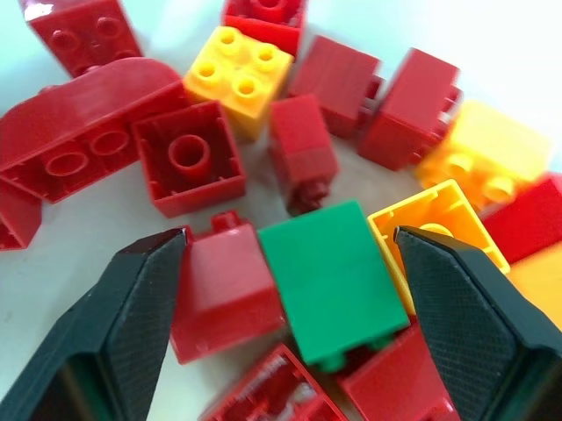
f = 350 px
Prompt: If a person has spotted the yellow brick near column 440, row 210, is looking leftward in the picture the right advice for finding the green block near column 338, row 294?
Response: yes

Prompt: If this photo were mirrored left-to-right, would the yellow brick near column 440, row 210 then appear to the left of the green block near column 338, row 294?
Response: yes

